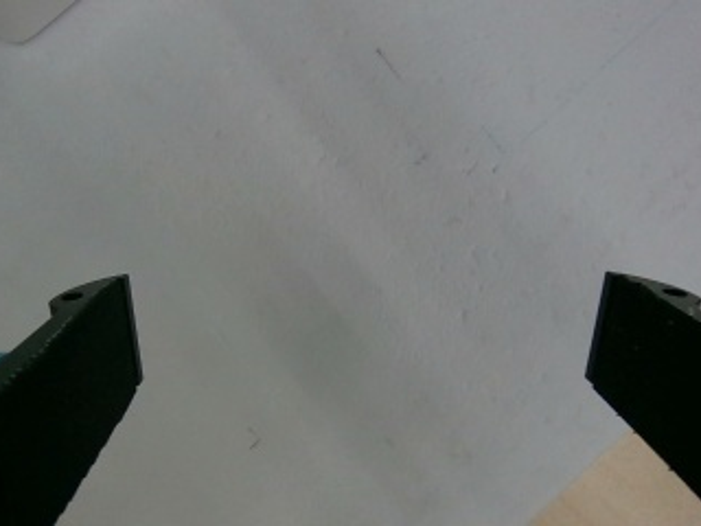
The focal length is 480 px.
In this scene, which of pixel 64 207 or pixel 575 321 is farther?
pixel 575 321

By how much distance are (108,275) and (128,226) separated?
20 mm

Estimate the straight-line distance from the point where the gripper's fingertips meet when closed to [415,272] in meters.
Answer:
0.082

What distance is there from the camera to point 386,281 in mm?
189

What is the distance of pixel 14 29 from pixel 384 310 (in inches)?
6.71

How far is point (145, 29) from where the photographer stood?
17.2cm

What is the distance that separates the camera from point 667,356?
81 mm

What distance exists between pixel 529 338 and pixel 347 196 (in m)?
0.093

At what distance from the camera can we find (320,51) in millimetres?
183

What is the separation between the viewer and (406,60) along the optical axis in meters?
0.188

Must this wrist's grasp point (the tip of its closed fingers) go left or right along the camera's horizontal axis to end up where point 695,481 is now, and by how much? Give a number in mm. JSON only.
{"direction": "right", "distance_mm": 52}

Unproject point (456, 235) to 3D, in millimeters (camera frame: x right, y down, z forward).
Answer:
(42, -11, 193)

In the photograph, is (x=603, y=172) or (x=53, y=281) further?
(x=603, y=172)

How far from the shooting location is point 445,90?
191 mm

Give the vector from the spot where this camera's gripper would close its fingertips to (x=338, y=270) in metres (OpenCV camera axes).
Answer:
(-0.004, -0.003, 0.073)

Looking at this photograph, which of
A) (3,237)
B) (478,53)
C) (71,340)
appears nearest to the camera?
(71,340)

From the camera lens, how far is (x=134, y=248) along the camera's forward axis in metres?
0.174

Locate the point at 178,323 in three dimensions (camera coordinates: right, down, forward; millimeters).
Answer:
(-66, 23, 177)

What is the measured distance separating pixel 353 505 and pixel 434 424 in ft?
0.149

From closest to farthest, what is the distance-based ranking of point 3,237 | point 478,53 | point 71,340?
point 71,340
point 3,237
point 478,53

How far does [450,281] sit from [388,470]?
7.9cm

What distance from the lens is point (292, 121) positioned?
182 mm

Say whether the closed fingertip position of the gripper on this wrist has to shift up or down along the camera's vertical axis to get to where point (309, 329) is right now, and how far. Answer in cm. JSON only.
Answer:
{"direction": "down", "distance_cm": 2.0}

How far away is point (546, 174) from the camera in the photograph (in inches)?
7.78

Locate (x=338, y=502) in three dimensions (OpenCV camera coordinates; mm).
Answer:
(-5, 95, 188)

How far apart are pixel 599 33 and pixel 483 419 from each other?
0.533ft
